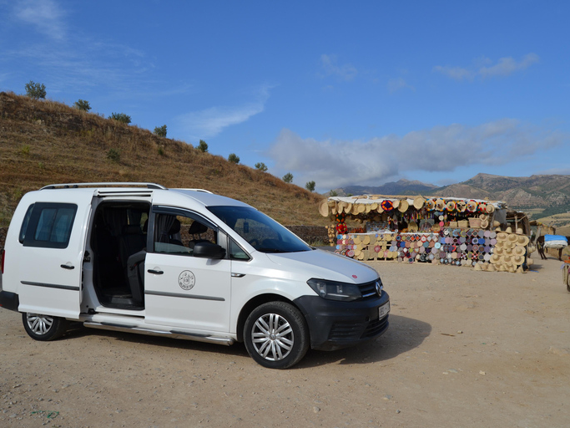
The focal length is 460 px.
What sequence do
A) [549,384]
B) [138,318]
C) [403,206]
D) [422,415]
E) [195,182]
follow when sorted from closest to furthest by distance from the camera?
1. [422,415]
2. [549,384]
3. [138,318]
4. [403,206]
5. [195,182]

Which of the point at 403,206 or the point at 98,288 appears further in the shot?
the point at 403,206

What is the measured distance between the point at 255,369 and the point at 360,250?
45.5 ft

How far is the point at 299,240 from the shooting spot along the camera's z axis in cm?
639

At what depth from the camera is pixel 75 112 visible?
4842cm

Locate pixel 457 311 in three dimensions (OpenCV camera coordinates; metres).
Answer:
(3.21, 1.81, 8.51)

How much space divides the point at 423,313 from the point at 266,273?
4.46 meters

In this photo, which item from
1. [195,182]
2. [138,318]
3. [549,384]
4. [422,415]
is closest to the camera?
[422,415]

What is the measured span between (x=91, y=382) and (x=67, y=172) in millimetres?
33427

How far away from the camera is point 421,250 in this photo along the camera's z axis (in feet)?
57.2

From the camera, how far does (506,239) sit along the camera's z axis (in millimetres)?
15175

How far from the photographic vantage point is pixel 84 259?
234 inches

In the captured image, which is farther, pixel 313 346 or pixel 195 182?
pixel 195 182

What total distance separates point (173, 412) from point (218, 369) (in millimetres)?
1186

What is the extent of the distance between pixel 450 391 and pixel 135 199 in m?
4.33

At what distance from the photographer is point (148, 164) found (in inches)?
1832

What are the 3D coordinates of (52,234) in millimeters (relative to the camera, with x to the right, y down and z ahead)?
(-3164, 278, 6150)

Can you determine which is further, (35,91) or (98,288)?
(35,91)

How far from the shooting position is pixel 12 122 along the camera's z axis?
131 ft

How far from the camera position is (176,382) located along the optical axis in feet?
15.1

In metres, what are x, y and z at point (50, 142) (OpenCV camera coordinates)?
(-20.73, -6.30, 40.01)

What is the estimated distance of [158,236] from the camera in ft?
18.5

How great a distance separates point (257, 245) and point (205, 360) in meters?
1.48
